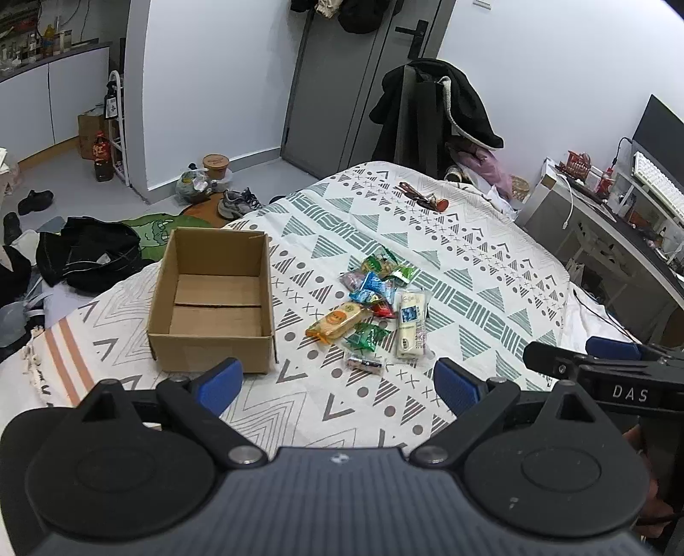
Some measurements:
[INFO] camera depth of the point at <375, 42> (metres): 1.185
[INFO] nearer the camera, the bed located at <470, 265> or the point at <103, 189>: bed located at <470, 265>
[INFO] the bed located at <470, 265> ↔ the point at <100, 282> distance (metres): 1.017
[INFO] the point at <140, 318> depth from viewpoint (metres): 0.404
